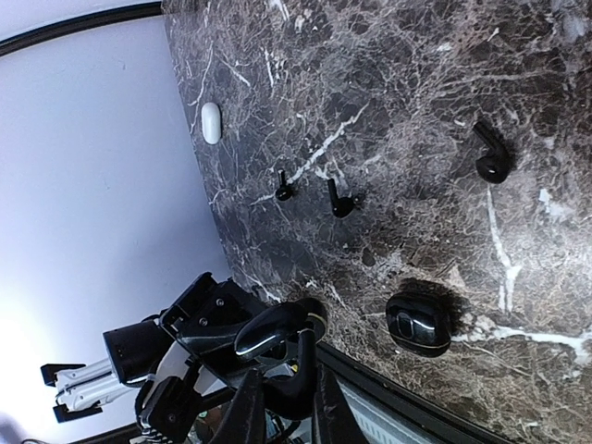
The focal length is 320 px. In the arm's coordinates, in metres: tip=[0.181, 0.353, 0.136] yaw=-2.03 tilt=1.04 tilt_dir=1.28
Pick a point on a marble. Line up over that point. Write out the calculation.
Marble: at (364, 94)
Going straight down, the gripper lands at: (490, 249)
Gap right in the picture ~ -0.111 m
Gap up in the picture ~ 0.057 m
Picture right, in the arm's axes = (cos(yaw), sin(yaw)) = (cos(-2.03), sin(-2.03)) = (-0.443, -0.896)
Picture up, in the arm's axes = (-sin(yaw), cos(yaw)) = (0.896, -0.443)
Move = gap right * picture right + gap up * picture up = -0.111 * (-0.443, -0.896) + 0.057 * (0.896, -0.443) = (0.100, 0.074) m
Goal = tip + move = (0.181, 0.353) + (0.100, 0.074) = (0.281, 0.427) m
Distance to move = sqrt(0.100**2 + 0.074**2) = 0.124 m
Lined up already (within 0.02 m)? 0.124 >= 0.02, so no
